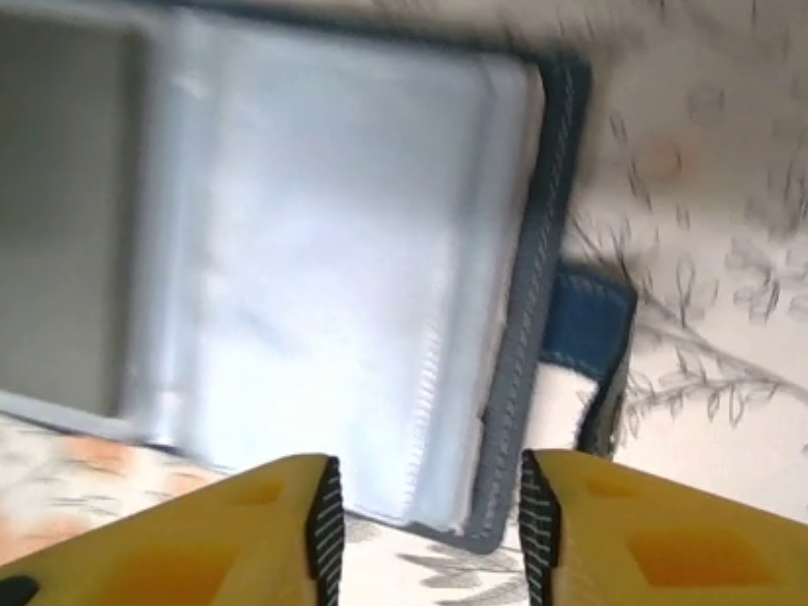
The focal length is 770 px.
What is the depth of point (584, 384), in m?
0.156
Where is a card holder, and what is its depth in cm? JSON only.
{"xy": [138, 239], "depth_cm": 17.1}
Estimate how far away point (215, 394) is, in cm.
17.4
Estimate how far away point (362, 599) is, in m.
0.176
